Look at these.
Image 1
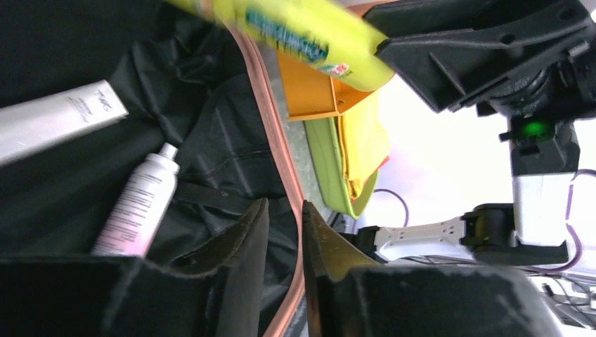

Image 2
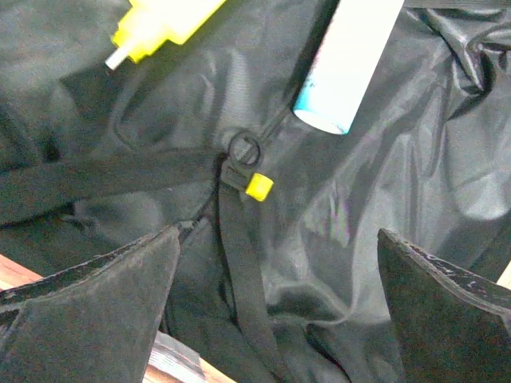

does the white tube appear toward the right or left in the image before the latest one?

left

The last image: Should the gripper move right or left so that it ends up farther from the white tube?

left

